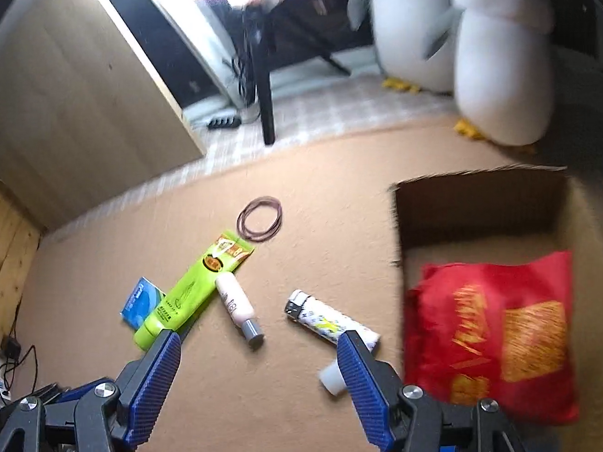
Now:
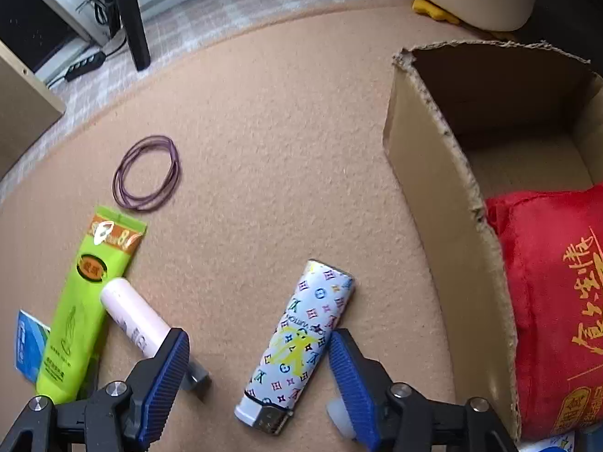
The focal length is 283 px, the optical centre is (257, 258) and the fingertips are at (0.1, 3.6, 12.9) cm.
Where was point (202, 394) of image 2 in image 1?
[256, 348]
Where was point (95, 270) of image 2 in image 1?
[215, 265]
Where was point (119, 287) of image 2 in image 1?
[227, 277]
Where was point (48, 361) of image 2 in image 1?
[161, 308]
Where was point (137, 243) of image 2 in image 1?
[245, 257]
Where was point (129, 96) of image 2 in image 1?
[257, 163]
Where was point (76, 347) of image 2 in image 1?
[186, 304]
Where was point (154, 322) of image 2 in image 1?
[242, 301]
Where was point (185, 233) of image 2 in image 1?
[275, 257]
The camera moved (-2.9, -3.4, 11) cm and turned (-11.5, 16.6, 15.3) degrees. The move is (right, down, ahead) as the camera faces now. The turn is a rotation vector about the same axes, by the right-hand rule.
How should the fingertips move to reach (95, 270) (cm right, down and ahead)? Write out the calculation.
Same point in image 1: (215, 265)
Lens distortion: large, but it has little effect on this depth
Without the rotation = (215, 265) rotated by (11.5, -16.6, -15.3) degrees = (120, 230)
Parallax in y = 230 - 270 = -40 px
Pixels from centre = 230 - 258 = -28 px
Depth = (focal length * move down - pixels from centre * move ahead) / parallax = (283 * (-3.4) - (-28) * 11) / (-40) = (-962.2 - (-308)) / (-40) = -654.2 / (-40) = 16.4 cm
Right of the camera ~ -10.7 cm
Down from the camera ~ 0.8 cm
Offset = (right, down, depth) - fingertips = (-10.7, 0.8, 16.4) - (0.1, 3.6, 12.9) = (-10.8, -2.8, 3.5) cm
Would the fingertips close on that exact spot? no
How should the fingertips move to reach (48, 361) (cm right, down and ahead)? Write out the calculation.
Same point in image 1: (161, 308)
Lens distortion: too large to triangulate
Depth ~ 14.1 cm
Right of the camera ~ -13.9 cm
Down from the camera ~ 6.9 cm
Offset = (right, down, depth) - fingertips = (-13.9, 6.9, 14.1) - (0.1, 3.6, 12.9) = (-14.0, 3.3, 1.2) cm
Would the fingertips close on that exact spot? no
